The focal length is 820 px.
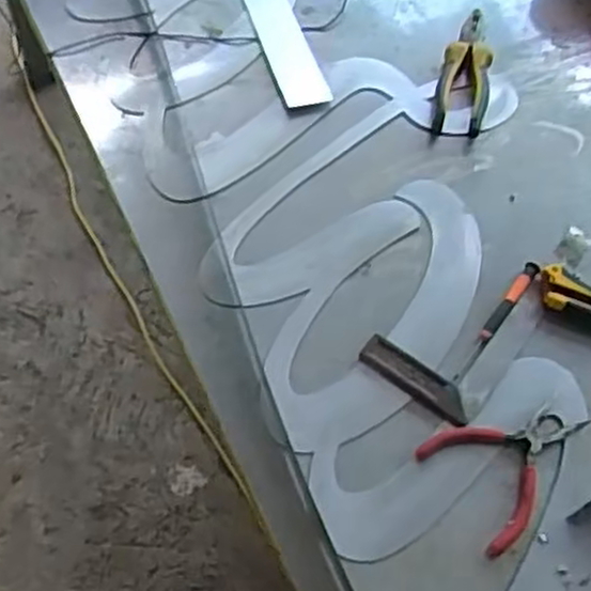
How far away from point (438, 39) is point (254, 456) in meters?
0.565

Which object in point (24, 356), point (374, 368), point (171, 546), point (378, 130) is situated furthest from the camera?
point (24, 356)

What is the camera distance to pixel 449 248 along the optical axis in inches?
32.24

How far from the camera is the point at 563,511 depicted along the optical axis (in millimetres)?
683

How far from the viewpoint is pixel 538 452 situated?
704 millimetres

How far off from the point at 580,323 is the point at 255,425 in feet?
1.058

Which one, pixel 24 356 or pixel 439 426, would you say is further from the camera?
pixel 24 356

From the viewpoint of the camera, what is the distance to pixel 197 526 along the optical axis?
1418 mm

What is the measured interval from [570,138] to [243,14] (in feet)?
1.343

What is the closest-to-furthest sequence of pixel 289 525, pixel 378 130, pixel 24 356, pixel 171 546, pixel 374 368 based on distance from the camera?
pixel 289 525 → pixel 374 368 → pixel 378 130 → pixel 171 546 → pixel 24 356

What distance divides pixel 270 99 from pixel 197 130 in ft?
0.319

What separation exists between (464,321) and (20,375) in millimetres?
1046

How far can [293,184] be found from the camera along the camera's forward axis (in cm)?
85.3

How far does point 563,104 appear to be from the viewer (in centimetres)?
93.7

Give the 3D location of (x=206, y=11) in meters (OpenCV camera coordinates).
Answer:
(-0.108, -0.346, 0.983)

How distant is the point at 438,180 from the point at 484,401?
0.822 ft

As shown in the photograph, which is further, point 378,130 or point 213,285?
point 378,130

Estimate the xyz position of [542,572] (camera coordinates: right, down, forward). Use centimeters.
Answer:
(19.8, 22.2, 66.2)

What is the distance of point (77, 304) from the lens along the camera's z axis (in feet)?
5.354

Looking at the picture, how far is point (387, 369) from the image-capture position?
2.424 feet

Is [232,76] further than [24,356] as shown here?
No

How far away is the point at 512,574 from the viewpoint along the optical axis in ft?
2.169

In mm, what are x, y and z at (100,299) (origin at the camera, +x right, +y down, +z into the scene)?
(-390, 8, 1639)
